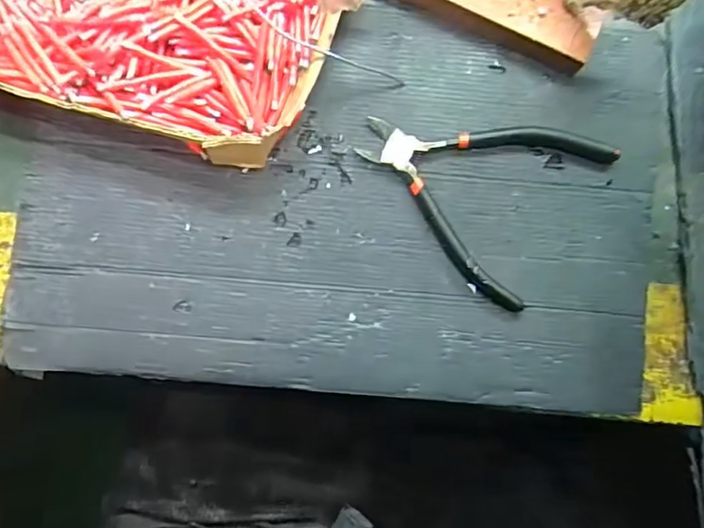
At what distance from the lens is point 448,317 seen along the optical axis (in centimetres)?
36.6

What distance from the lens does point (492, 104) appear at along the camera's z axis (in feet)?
1.24

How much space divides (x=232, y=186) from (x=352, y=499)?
274mm

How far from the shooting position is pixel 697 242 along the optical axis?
0.38 meters

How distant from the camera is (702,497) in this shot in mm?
362

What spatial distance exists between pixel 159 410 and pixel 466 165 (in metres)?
0.31

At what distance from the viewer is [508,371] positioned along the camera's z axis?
0.36 meters

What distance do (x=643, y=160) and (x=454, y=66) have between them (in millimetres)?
143

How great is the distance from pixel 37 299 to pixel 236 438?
183 millimetres

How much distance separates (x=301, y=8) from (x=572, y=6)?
17.7 cm

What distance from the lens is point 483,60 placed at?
0.38 metres

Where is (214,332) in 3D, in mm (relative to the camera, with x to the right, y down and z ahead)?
(-88, 44, 356)

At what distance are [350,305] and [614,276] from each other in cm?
17.7

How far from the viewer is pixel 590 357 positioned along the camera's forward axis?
0.37 m

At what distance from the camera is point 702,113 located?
1.277 feet

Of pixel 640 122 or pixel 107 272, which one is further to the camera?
pixel 640 122

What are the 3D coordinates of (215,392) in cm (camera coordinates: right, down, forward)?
(-10.9, 10.2, 44.2)

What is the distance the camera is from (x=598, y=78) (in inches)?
15.33

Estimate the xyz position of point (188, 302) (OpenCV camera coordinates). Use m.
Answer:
(-0.105, 0.025, 0.355)
